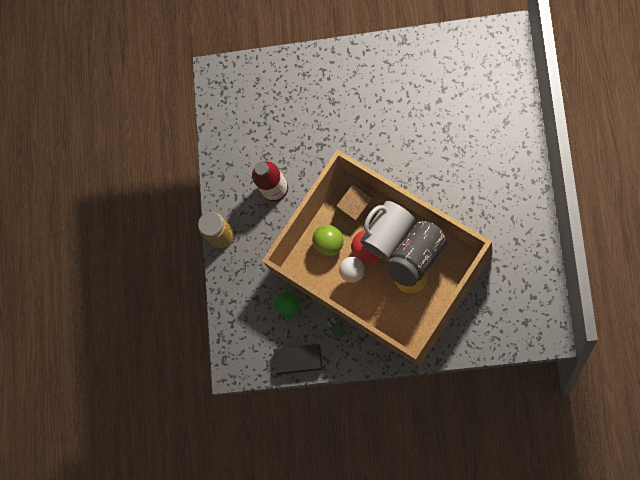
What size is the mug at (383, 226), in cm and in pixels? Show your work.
True span ≈ 9.2 cm
Endpoints: (367, 216), (401, 239)
Apparent span = √((401 − 367)² + (239 − 216)²) = 41 px
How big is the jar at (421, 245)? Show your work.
True span ≈ 14.5 cm
Endpoints: (396, 280), (436, 226)
Apparent span = √((436 − 396)² + (280 − 226)²) = 67 px
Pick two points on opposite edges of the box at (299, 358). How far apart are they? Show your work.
True span ≈ 10.1 cm
Endpoints: (275, 361), (320, 356)
Apparent span = √((320 − 275)² + (361 − 356)²) = 45 px
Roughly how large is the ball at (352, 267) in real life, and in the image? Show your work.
True span ≈ 5.5 cm
Endpoints: (352, 257), (352, 282)
Apparent span = 282 − 257 = 25 px
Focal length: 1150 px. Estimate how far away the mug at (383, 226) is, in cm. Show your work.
Distance from the camera = focal length × true span ÷ apparent span = 1150 × 9.2 ÷ 41 = 258.0 cm
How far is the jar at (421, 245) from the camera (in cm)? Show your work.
Distance from the camera = focal length × true span ÷ apparent span = 1150 × 14.5 ÷ 67 = 248.9 cm
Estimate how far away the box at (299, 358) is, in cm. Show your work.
Distance from the camera = focal length × true span ÷ apparent span = 1150 × 10.1 ÷ 45 = 258.1 cm
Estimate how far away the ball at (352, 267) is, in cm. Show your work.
Distance from the camera = focal length × true span ÷ apparent span = 1150 × 5.5 ÷ 25 = 253.0 cm
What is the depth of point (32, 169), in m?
3.515
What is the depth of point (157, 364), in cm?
330.8
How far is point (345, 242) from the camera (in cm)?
262.5
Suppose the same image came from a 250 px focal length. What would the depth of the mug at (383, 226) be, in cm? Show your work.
Distance from the camera = focal length × true span ÷ apparent span = 250 × 9.2 ÷ 41 = 56.1 cm
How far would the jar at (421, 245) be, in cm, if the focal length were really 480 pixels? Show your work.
Distance from the camera = focal length × true span ÷ apparent span = 480 × 14.5 ÷ 67 = 103.9 cm
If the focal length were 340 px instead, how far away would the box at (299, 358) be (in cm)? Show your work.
Distance from the camera = focal length × true span ÷ apparent span = 340 × 10.1 ÷ 45 = 76.3 cm
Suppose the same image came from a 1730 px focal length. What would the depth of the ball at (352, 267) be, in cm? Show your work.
Distance from the camera = focal length × true span ÷ apparent span = 1730 × 5.5 ÷ 25 = 380.6 cm
